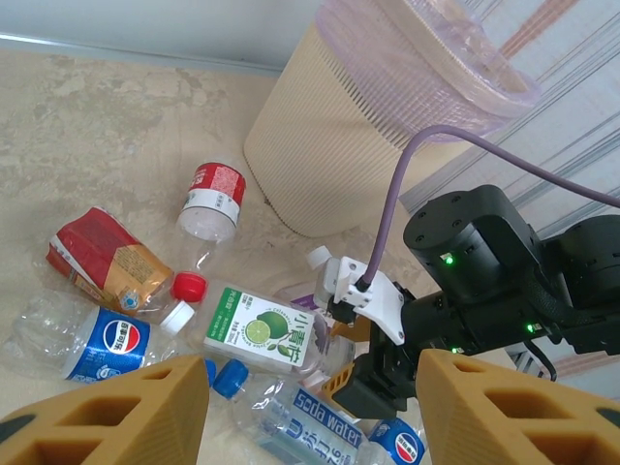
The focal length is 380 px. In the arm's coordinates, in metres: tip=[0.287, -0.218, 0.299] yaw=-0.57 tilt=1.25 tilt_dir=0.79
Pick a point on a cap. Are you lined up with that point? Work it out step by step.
Cap: pixel (231, 378)
Where the gripper would land if lowered straight down: below the image
Error right in the image ≈ 0.076 m
Error up in the image ≈ 0.088 m
Image right, in the arm's axes = (cos(yaw), sin(yaw)) = (cos(-0.57), sin(-0.57)) = (0.842, -0.540)
Image up, in the arm's axes = (-sin(yaw), cos(yaw)) = (0.540, 0.842)
Move = error right × image right + error up × image up = 0.076 × (0.842, -0.540) + 0.088 × (0.540, 0.842) = (0.112, 0.033) m
New position = tip + move = (0.287, -0.218) + (0.112, 0.033) = (0.399, -0.185) m
Length of the move = √(0.112² + 0.033²) = 0.117 m
Lined up (within 0.02 m)? 0.117 ≥ 0.02, so no
